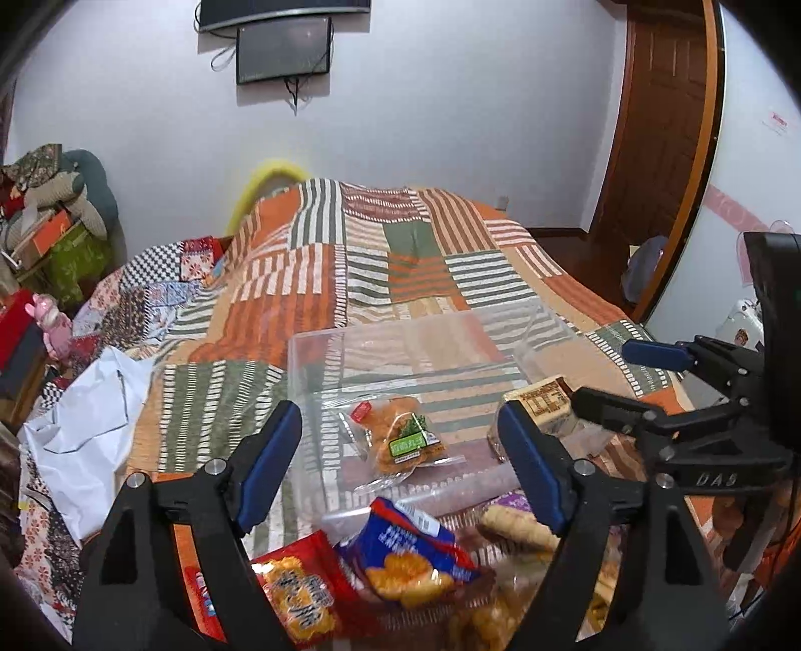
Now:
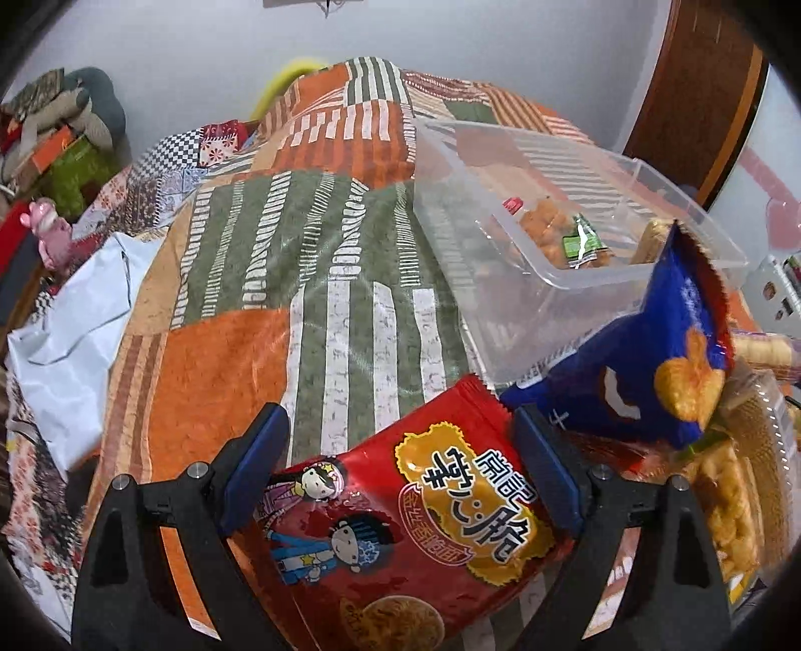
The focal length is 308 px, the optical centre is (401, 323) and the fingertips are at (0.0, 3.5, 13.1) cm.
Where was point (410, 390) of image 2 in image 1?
[290, 532]
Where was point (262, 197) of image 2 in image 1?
[207, 383]
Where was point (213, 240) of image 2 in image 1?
[178, 412]
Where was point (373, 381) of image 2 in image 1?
[269, 525]
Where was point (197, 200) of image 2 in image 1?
[166, 374]
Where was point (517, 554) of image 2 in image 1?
[312, 627]
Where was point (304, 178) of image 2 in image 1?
[233, 369]
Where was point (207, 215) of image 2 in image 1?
[173, 389]
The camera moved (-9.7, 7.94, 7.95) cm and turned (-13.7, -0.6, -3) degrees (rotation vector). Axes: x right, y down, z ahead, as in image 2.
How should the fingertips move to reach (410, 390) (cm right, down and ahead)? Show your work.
Match in image 1: (290, 532)
Lens distortion: too large to triangulate
Depth ~ 14.3 cm
Right of the camera = (x - centre x) * depth / focal length = (410 - 401) * 14.3 / 308 = 0.4 cm
Down from the camera = (y - centre y) * depth / focal length = (390 - 323) * 14.3 / 308 = 3.1 cm
From the fingertips = (right, down, depth) - fingertips = (0.4, 3.1, 14.3) - (0.0, 3.5, 13.1) = (0.4, -0.4, 1.2) cm
Would closing now pinch that exact spot? maybe
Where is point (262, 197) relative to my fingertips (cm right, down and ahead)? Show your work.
Match in image 1: (207, 383)
Lens distortion: too large to triangulate
Depth ~ 19.9 cm
Right of the camera ~ -10.3 cm
Down from the camera ~ -9.4 cm
From the fingertips = (right, down, depth) - fingertips = (-10.3, -9.4, 19.9) - (0.0, 3.5, 13.1) = (-10.3, -12.9, 6.8) cm
Would closing now pinch that exact spot? no
